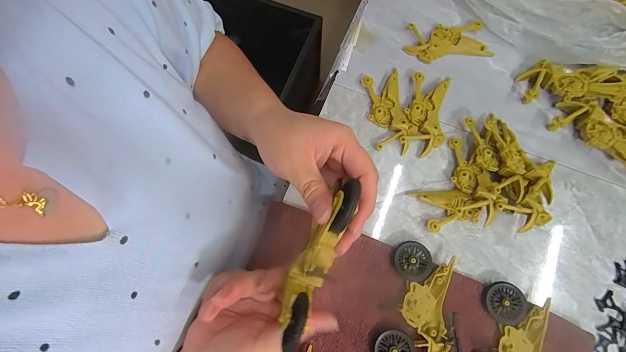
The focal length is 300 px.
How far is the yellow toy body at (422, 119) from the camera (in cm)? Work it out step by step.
Endpoints: (417, 71), (403, 154)
Real size ≈ 9.7 cm
Size in the image = √((417 − 403)² + (154 − 71)²) = 84 px
Distance = focal length × real size ÷ size in the image = 300 × 9.7 ÷ 84 = 34.6 cm
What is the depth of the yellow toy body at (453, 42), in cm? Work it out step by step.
Endpoints: (401, 48), (487, 46)
Real size ≈ 10.6 cm
Size in the image = √((487 − 401)² + (48 − 46)²) = 86 px
Distance = focal length × real size ÷ size in the image = 300 × 10.6 ÷ 86 = 37.0 cm
